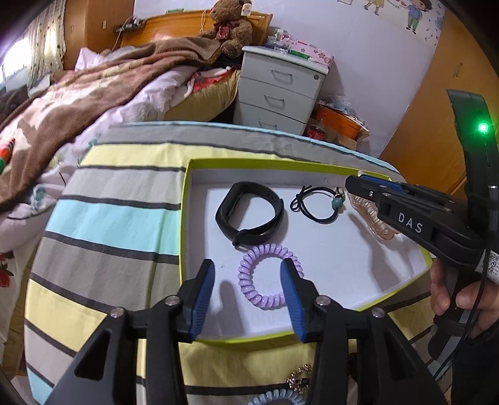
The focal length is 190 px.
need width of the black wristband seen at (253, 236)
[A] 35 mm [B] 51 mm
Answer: [B] 51 mm
